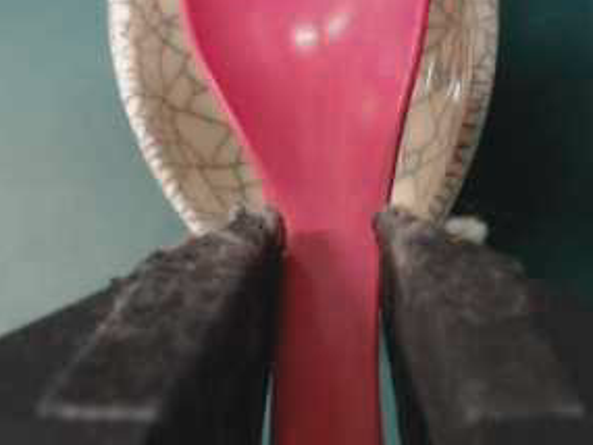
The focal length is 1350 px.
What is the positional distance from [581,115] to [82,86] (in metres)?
0.092

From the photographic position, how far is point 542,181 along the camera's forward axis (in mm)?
226

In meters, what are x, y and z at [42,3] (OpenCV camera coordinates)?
(-0.049, -0.042, 0.260)

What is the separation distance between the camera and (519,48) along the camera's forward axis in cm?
23.4

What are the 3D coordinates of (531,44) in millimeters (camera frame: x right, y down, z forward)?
(41, -31, 233)

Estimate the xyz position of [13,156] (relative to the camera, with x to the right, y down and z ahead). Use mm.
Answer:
(-52, -12, 253)

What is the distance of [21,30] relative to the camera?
10.24 inches

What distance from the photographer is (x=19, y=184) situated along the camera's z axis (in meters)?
0.251

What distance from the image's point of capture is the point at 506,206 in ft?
0.744

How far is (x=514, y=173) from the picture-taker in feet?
0.748

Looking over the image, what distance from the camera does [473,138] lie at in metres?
0.206

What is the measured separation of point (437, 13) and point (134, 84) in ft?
0.166

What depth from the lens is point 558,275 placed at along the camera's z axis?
0.221 meters

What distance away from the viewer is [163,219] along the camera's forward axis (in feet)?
0.795
